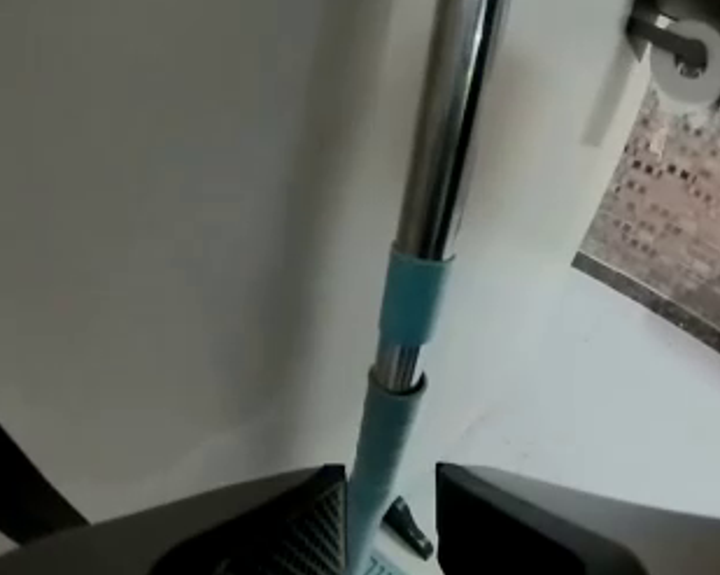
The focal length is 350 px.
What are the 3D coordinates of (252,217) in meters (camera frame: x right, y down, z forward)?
(-0.032, -0.021, 0.102)

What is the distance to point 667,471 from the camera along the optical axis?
88.5 cm

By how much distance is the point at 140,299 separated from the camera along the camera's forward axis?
0.088 metres

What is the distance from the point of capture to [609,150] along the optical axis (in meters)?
0.479

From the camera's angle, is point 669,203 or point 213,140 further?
point 669,203

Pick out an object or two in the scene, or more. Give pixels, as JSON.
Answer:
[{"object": "pole", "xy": [446, 119]}]

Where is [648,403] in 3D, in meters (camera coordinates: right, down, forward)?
(1.200, 0.490, 1.144)

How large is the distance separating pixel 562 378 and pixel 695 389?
81.3 centimetres

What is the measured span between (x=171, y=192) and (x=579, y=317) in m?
1.897

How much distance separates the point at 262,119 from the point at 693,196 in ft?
7.657

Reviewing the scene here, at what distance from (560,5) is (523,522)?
0.264 m

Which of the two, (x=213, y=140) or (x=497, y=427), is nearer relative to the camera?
(x=213, y=140)

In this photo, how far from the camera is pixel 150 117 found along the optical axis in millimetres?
67

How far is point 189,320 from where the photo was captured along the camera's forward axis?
4.08 inches

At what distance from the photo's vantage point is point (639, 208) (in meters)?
1.657

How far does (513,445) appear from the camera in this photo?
96.8 centimetres

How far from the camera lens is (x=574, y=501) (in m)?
0.060

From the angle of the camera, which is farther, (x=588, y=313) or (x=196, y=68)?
(x=588, y=313)
